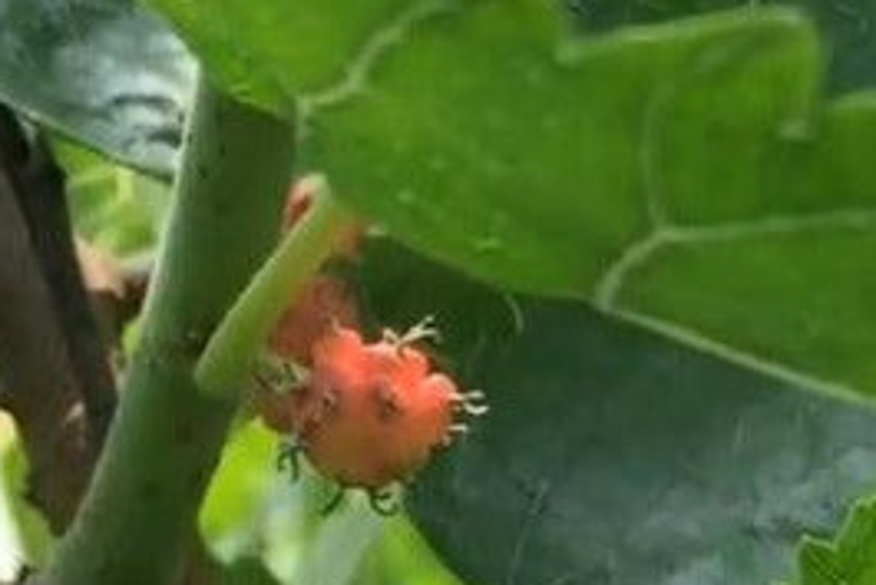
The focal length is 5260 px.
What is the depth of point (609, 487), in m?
0.406
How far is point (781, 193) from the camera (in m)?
0.308
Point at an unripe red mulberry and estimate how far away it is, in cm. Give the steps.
Location: (371, 408)
Endpoints: (279, 408), (477, 408)
Span in the image = 477 − 279 = 198 px
Physical span ≈ 1.4 cm
Distance from the camera = focal length × physical span / span in the image = 5260 × 1.4 / 198 = 37.2 cm
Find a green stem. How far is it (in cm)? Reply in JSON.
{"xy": [166, 385], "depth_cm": 37.5}
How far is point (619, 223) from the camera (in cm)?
31.5
